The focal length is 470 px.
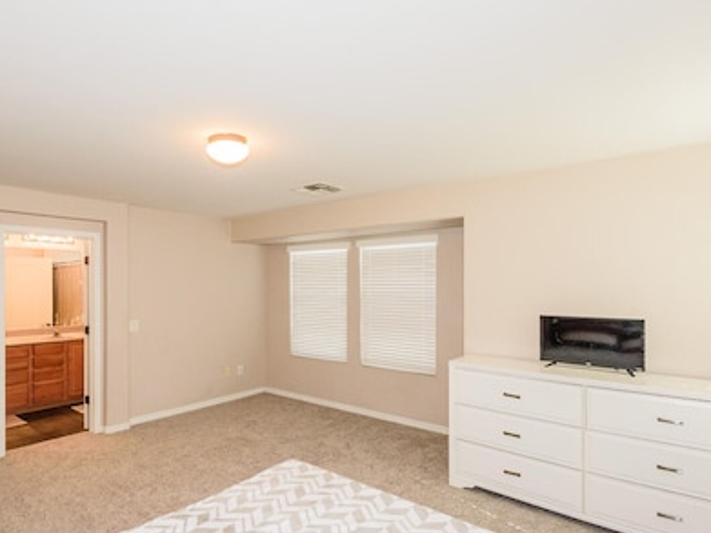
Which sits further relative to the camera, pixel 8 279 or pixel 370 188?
pixel 8 279

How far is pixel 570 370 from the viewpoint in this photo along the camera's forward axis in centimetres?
350

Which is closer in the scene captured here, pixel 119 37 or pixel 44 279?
pixel 119 37

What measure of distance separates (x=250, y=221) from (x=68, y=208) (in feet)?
7.17

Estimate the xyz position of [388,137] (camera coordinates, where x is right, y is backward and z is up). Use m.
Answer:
(0.17, -2.96, 0.78)

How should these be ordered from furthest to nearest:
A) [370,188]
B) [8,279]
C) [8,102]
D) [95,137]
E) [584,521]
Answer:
[8,279], [370,188], [584,521], [95,137], [8,102]

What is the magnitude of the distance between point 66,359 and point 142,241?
208 cm

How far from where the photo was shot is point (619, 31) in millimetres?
1901

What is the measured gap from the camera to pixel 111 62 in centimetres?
178

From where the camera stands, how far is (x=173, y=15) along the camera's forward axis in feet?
4.99

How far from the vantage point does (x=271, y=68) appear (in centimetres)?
195

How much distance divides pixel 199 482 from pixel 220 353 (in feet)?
8.40

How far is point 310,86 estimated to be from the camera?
2.16 metres

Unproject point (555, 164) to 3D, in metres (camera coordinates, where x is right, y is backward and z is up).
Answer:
(1.41, -3.78, 0.73)

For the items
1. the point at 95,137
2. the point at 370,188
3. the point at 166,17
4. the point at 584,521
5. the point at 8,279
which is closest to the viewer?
the point at 166,17

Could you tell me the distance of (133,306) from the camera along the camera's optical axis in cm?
480

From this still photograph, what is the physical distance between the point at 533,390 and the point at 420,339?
186 cm

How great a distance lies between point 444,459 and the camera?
4227 millimetres

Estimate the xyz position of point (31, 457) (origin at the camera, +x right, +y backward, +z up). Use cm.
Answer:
(-290, -366, -172)

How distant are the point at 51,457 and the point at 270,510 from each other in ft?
9.46

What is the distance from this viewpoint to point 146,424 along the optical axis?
4.75 metres

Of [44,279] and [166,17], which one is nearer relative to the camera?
[166,17]

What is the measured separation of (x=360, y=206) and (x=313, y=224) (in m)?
0.63
